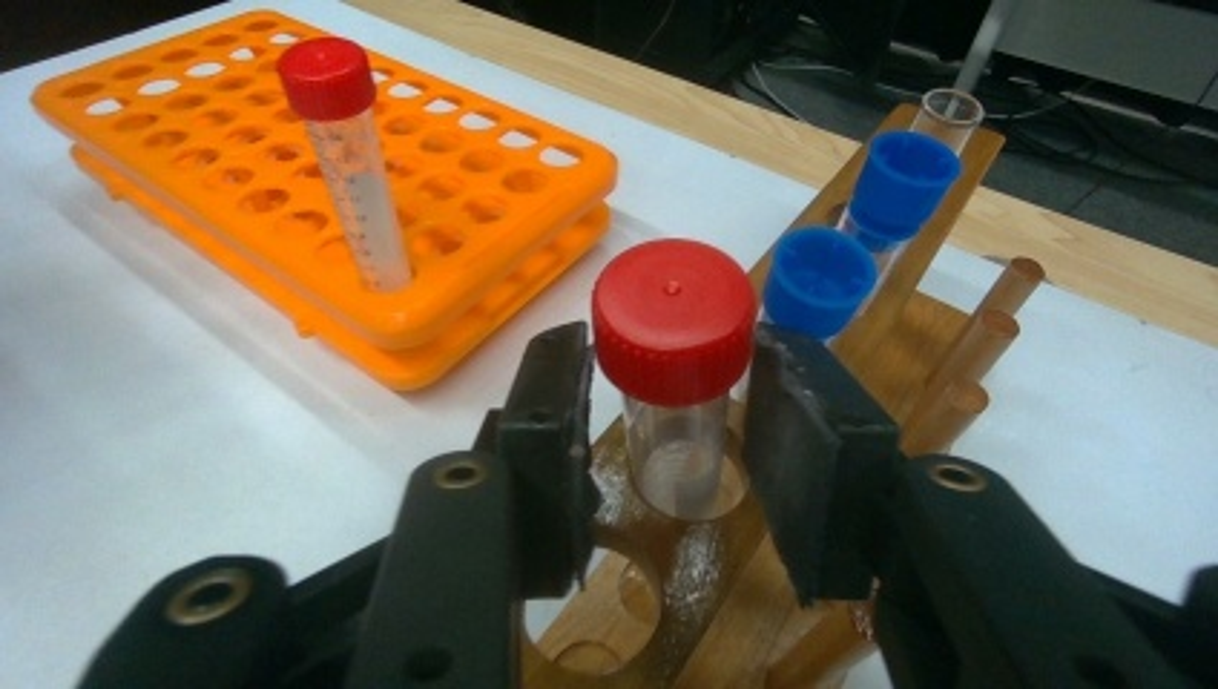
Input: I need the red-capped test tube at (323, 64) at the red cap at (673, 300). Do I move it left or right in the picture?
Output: right
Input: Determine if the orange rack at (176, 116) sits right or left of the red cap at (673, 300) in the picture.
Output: left
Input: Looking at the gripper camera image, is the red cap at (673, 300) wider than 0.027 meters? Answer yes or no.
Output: No.
